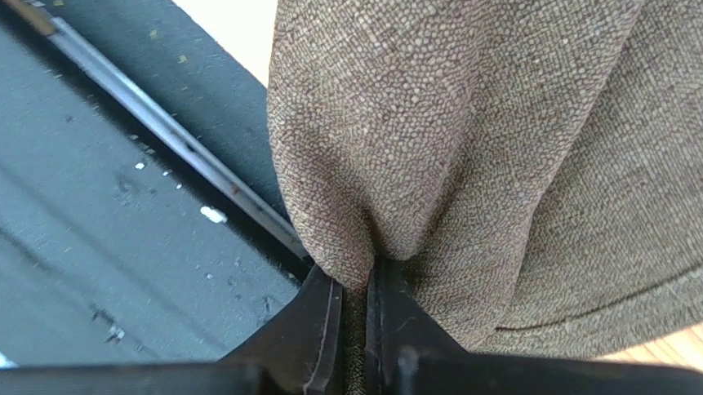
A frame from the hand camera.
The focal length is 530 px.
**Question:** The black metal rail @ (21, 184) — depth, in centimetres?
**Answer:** 16.2 cm

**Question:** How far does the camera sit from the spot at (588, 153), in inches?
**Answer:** 4.8 in

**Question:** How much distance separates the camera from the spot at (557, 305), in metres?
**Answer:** 0.142 m

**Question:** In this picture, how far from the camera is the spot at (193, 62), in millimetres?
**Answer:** 150 mm

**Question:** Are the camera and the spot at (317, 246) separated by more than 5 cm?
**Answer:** yep

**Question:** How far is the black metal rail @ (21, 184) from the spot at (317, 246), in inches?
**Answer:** 4.2 in

